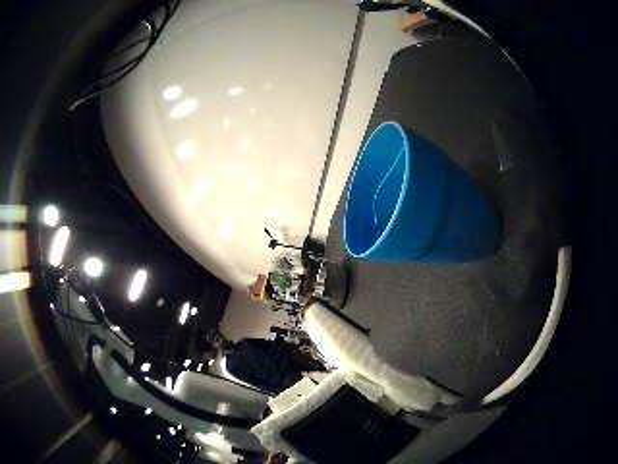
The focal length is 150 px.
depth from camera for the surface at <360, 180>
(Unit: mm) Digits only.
119

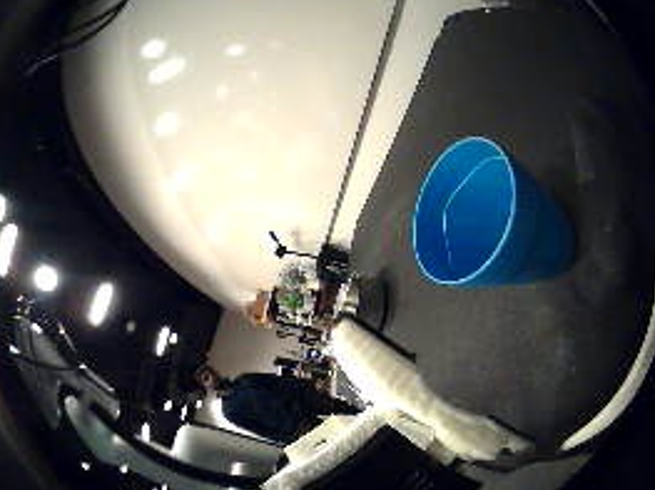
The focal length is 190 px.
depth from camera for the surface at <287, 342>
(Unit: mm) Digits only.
5409

